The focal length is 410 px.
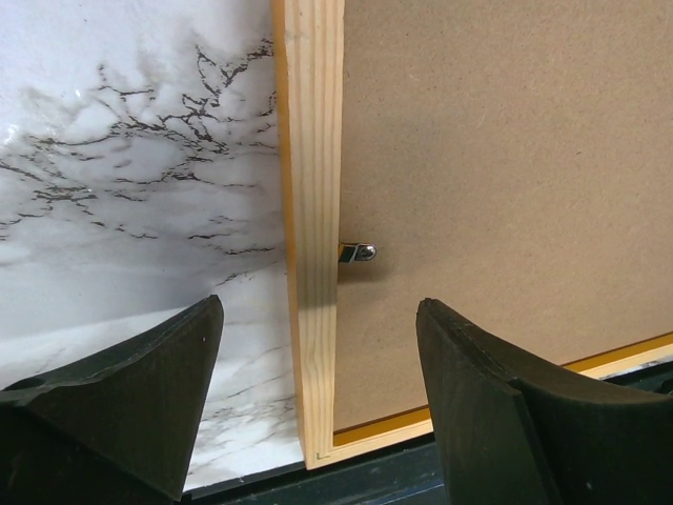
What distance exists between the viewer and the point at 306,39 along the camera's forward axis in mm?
105

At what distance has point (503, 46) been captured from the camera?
0.133 m

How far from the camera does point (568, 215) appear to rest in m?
0.188

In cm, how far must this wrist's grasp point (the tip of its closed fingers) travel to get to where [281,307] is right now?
2.7

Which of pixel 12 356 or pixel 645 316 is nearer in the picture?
pixel 12 356

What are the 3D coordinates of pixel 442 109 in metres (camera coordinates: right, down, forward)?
(0.035, -0.050, 0.140)

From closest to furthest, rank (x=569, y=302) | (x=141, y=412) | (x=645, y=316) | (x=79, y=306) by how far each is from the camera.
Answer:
(x=141, y=412), (x=79, y=306), (x=569, y=302), (x=645, y=316)

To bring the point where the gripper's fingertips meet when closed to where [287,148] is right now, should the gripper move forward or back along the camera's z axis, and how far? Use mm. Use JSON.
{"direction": "back", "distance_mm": 26}

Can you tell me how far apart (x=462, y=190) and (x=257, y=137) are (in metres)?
0.082

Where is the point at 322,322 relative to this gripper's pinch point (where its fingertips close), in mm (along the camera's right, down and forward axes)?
(0, 7, 13)

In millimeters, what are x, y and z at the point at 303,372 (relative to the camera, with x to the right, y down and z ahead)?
(-15, 49, 174)

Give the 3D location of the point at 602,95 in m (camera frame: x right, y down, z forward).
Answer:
(0.101, -0.062, 0.156)

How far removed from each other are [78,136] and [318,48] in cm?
6.9

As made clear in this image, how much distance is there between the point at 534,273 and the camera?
203mm

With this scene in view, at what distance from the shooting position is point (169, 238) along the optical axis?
0.449 ft

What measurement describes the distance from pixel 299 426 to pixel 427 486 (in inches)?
7.00

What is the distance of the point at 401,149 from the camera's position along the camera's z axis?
0.143 meters

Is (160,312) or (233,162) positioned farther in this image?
(160,312)

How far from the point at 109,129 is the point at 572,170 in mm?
173

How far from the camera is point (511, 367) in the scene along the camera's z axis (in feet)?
0.273

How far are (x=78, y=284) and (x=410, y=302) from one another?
0.428 feet

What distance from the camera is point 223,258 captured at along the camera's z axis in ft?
0.485

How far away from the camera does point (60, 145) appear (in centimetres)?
11.1

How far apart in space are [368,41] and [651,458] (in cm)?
11.6

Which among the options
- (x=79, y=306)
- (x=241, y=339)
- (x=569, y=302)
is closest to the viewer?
(x=79, y=306)

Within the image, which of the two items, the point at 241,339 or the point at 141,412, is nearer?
the point at 141,412

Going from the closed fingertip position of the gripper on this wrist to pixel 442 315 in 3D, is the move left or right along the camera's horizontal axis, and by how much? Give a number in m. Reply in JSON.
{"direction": "right", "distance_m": 0.037}
